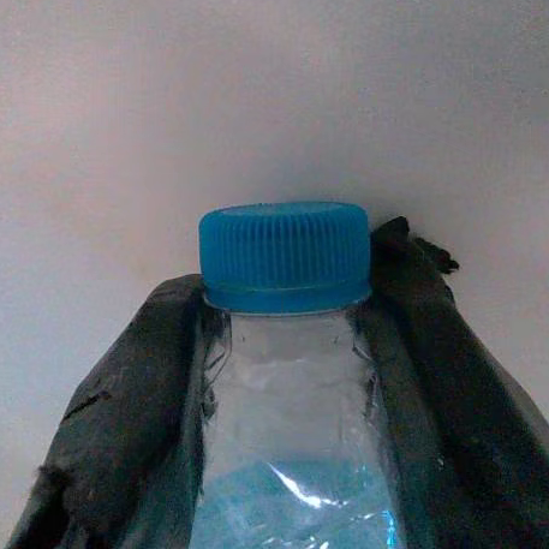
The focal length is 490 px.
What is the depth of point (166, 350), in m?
0.070
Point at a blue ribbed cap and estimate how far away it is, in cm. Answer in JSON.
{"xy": [285, 257], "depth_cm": 7.5}
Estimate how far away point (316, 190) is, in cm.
9.8
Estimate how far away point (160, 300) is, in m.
0.081
